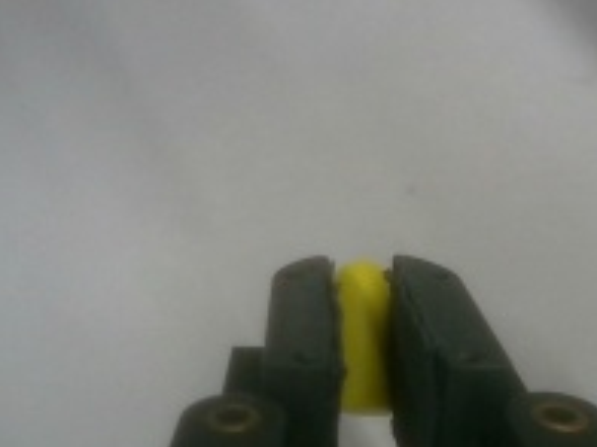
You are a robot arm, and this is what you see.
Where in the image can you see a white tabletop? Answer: (35, 129)
